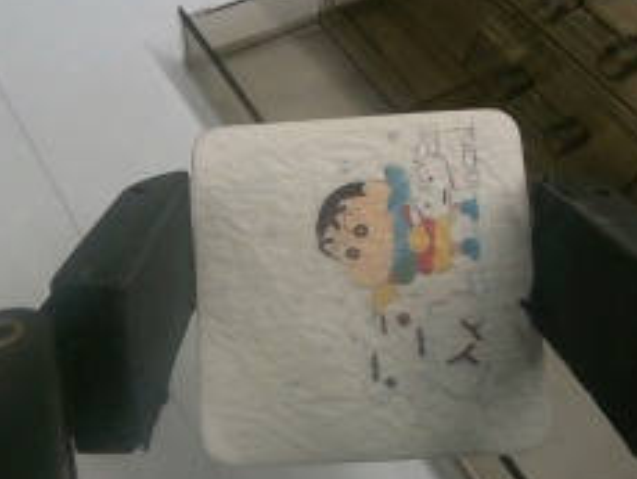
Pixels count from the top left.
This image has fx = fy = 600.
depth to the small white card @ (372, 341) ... 0.085 m
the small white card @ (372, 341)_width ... 0.048 m
